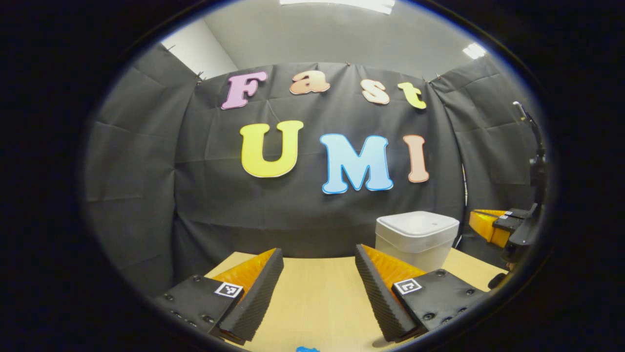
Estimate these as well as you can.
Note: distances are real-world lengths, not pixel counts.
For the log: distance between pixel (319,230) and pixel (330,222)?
Looks like 75 mm.
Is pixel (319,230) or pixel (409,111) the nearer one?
Pixel (319,230) is nearer.
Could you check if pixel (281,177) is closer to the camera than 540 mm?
no
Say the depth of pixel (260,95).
It's roughly 857 mm from the lens.
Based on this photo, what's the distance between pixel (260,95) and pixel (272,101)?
Estimated: 110 mm.
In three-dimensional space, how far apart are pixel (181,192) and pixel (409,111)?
I'd say 1697 mm.
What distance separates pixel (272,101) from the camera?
Approximately 853 mm.
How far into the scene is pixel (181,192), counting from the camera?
Pixel (181,192) sits about 742 mm away.
